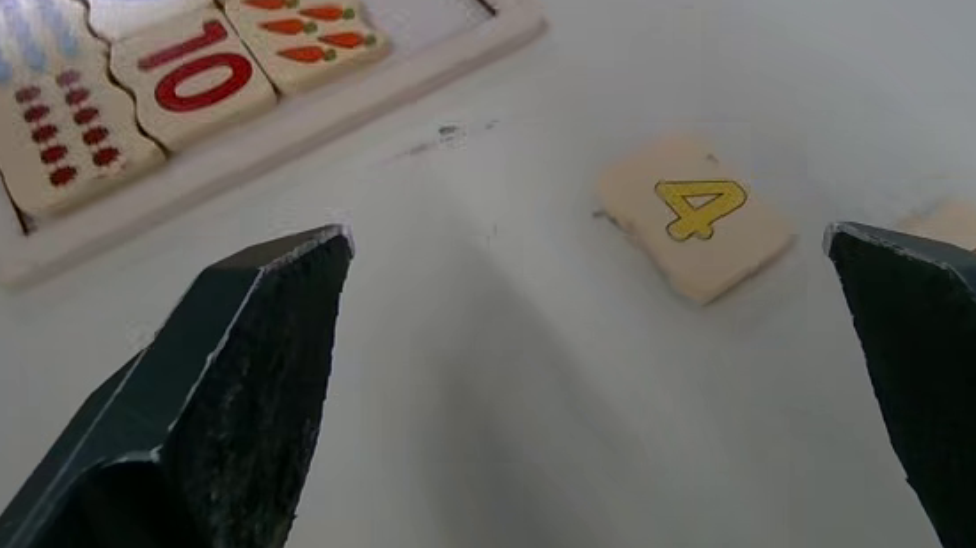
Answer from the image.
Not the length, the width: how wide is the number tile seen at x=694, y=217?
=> 3.5 cm
